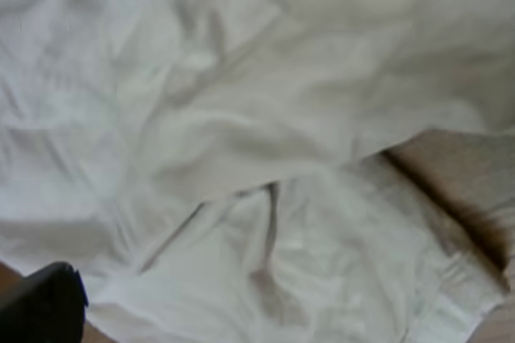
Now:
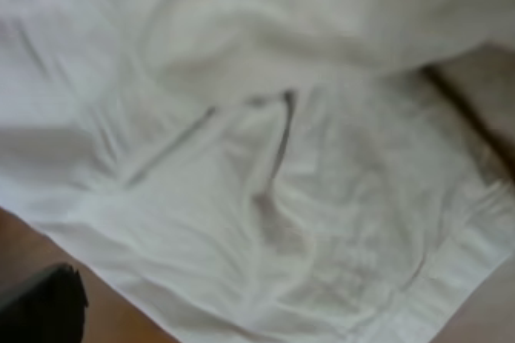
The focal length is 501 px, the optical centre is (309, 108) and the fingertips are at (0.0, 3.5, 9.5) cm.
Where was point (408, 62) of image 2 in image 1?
[358, 153]
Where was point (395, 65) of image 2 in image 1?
[348, 157]
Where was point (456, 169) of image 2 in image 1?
[420, 242]
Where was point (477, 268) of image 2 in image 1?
[455, 332]
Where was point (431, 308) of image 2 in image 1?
out of view
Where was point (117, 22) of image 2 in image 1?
[121, 130]
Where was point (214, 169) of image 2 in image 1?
[218, 249]
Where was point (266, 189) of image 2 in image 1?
[263, 267]
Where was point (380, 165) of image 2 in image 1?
[357, 240]
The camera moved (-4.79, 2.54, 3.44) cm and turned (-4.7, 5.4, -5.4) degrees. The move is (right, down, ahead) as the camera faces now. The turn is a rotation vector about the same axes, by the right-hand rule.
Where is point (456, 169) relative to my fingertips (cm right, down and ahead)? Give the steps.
Match in image 1: (420, 242)
Lens distortion: small
Corrected for the turn = (420, 242) rotated by (4.7, -5.4, 5.4) degrees = (359, 204)
Shift in x = 359 - 456 = -97 px
Pixels from centre = 359 - 309 = 50 px
Depth = (focal length · move right - pixels from centre · move ahead) / shift = (501 · (-4.79) - 50 · 3.44) / (-97) = (-2399.79 - 172) / (-97) = -2571.79 / (-97) = 26.5 cm
Right of the camera = (x - centre x) · depth / focal length = (456 - 309) · 26.5 / 501 = 7.8 cm
Down from the camera = (y - centre y) · depth / focal length = (169 - 108) · 26.5 / 501 = 3.2 cm
Offset = (right, down, depth) - fingertips = (7.8, 3.2, 26.5) - (0.0, 3.5, 9.5) = (7.8, -0.3, 17.0) cm
If I closed now, would that point be between the fingertips? no
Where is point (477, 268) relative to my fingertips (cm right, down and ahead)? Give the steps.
Match in image 1: (455, 332)
Lens distortion: small
Corrected for the turn = (455, 332) rotated by (4.7, -5.4, 5.4) degrees = (383, 290)
Shift in x = 383 - 477 = -94 px
Pixels from centre = 383 - 309 = 74 px
Depth = (focal length · move right - pixels from centre · move ahead) / shift = (501 · (-4.79) - 74 · 3.44) / (-94) = (-2399.79 - 254.56) / (-94) = -2654.35 / (-94) = 28.2 cm
Right of the camera = (x - centre x) · depth / focal length = (477 - 309) · 28.2 / 501 = 9.5 cm
Down from the camera = (y - centre y) · depth / focal length = (268 - 108) · 28.2 / 501 = 9.0 cm
Offset = (right, down, depth) - fingertips = (9.5, 9.0, 28.2) - (0.0, 3.5, 9.5) = (9.5, 5.5, 18.7) cm
If I closed now, would that point be between the fingertips? no
